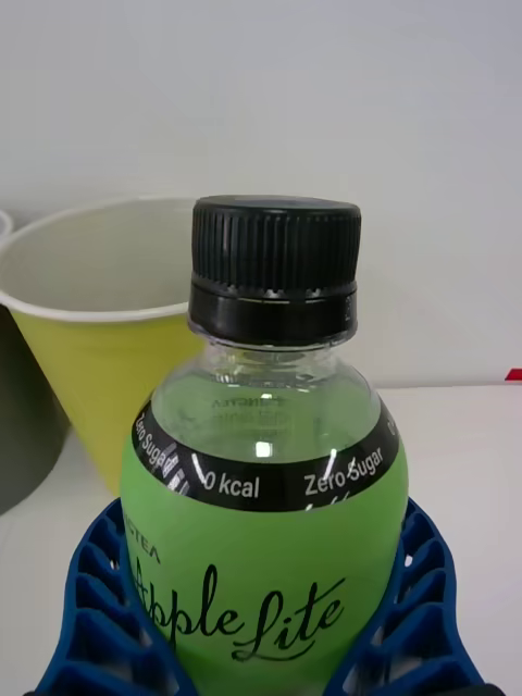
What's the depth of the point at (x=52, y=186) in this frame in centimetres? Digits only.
37.4
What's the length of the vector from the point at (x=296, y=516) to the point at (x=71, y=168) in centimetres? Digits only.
38.1
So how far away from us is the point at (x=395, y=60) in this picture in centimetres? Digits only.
32.2
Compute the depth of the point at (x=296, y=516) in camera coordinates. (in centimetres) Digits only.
7.9
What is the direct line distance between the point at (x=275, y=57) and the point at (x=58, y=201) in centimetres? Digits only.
22.1
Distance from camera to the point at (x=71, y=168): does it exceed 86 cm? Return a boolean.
False
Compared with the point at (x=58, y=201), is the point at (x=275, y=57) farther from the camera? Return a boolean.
False
